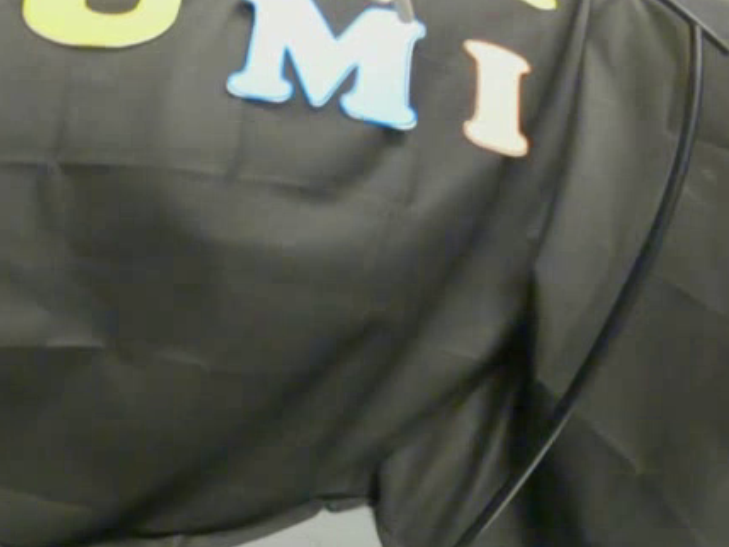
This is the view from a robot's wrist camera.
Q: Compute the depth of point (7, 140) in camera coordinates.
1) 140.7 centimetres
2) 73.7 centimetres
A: 2) 73.7 centimetres
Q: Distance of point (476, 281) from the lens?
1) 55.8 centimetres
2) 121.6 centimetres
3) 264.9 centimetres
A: 2) 121.6 centimetres
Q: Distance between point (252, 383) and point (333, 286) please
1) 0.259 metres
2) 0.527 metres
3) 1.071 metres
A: 1) 0.259 metres
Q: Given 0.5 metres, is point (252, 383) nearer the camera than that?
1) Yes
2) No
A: 2) No
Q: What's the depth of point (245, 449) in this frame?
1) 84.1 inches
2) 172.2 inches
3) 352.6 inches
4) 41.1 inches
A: 4) 41.1 inches
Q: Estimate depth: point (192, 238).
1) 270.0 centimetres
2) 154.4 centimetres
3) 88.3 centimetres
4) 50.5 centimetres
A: 3) 88.3 centimetres
